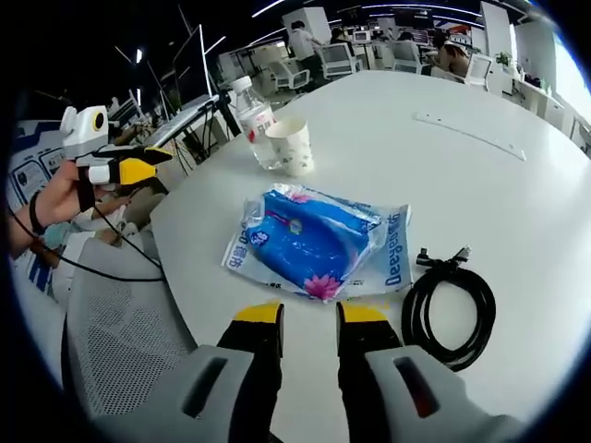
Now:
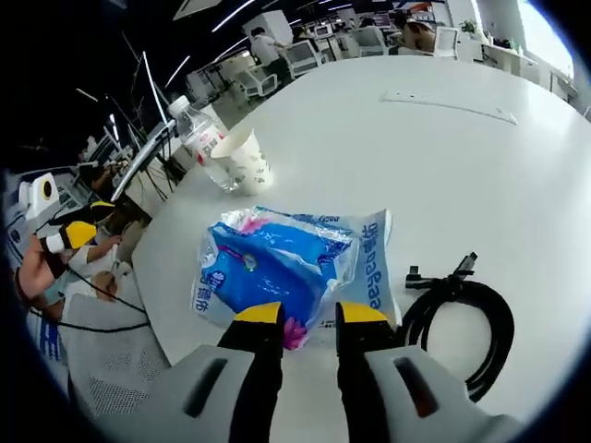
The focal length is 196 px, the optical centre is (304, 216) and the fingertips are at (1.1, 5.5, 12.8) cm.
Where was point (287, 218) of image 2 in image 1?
[328, 198]
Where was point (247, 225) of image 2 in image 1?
[294, 197]
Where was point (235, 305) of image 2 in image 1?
[272, 263]
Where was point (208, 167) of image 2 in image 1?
[257, 144]
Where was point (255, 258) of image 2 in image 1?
[301, 224]
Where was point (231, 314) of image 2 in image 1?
[266, 272]
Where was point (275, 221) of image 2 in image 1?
[318, 199]
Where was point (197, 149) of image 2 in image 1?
[252, 126]
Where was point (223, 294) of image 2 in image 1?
[263, 253]
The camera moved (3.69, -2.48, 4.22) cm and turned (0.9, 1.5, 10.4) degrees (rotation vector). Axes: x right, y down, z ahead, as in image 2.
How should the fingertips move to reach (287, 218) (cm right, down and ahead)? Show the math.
Same point in image 1: (328, 198)
Lens distortion: small
Without the rotation = (328, 198) rotated by (-0.9, -1.5, -10.4) degrees = (319, 198)
Parallax in x = 319 - 287 = 32 px
Pixels from centre = 319 - 304 = 15 px
Depth = (focal length * move right - pixels from centre * move ahead) / parallax = (196 * 3.69 - 15 * 4.22) / 32 = (723.24 - 63.3) / 32 = 659.94 / 32 = 20.6 cm
Right of the camera = (x - centre x) * depth / focal length = (287 - 304) * 20.6 / 196 = -1.8 cm
Down from the camera = (y - centre y) * depth / focal length = (218 - 216) * 20.6 / 196 = 0.2 cm
From the fingertips = (right, down, depth) - fingertips = (-1.8, 0.2, 20.6) - (1.1, 5.5, 12.8) = (-2.9, -5.3, 7.8) cm
Between the fingers? no
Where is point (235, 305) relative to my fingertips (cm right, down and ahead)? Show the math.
Same point in image 1: (272, 263)
Lens distortion: too large to triangulate
Depth ~ 15.5 cm
Right of the camera ~ -6.2 cm
Down from the camera ~ 8.0 cm
From the fingertips = (right, down, depth) - fingertips = (-6.2, 8.0, 15.5) - (1.1, 5.5, 12.8) = (-7.3, 2.5, 2.7) cm
Between the fingers? no
